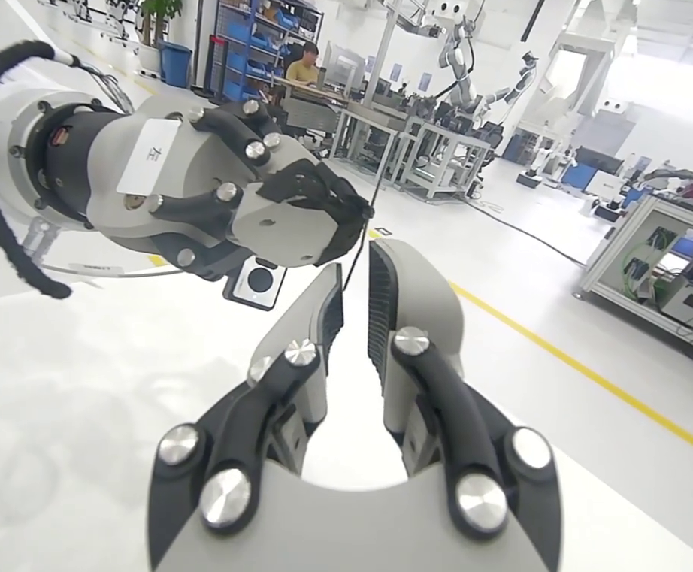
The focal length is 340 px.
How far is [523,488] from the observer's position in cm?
6.3

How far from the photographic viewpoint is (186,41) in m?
4.376

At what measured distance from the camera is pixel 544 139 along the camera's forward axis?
5.499 metres

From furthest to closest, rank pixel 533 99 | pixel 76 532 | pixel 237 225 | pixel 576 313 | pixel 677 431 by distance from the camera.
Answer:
1. pixel 533 99
2. pixel 576 313
3. pixel 677 431
4. pixel 76 532
5. pixel 237 225

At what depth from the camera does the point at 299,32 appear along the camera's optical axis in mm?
4348

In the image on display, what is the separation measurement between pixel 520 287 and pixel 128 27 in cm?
622.8

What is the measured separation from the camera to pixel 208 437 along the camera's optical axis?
7.5 centimetres

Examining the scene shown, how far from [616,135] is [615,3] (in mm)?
1837

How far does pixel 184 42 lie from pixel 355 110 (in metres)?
2.665

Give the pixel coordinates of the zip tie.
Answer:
(360, 251)

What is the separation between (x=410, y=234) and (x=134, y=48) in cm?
498.3

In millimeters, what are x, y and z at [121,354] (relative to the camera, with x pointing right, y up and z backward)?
(-222, -66, -344)

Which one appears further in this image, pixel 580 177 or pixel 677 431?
pixel 580 177

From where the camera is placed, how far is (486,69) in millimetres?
4811

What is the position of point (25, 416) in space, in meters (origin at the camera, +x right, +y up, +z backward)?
(-0.247, -0.098, -0.274)

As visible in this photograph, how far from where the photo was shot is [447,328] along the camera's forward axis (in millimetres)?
92

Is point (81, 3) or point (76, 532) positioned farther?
point (81, 3)

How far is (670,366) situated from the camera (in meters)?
2.209
